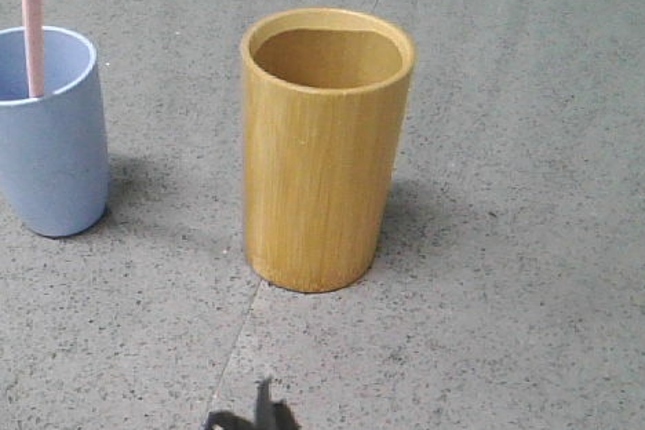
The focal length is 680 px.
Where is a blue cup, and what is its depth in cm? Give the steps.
Position in the image: (42, 145)
Endpoints: (4, 31), (93, 222)
Size in pixels = sqrt((93 - 4)^2 + (222 - 31)^2) = 211 px
Real size ≈ 11.8 cm
Depth = focal length * real size / size in pixels = 680 * 11.8 / 211 = 38.0 cm
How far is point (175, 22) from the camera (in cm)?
61.0
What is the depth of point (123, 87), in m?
0.539
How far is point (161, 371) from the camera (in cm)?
35.5
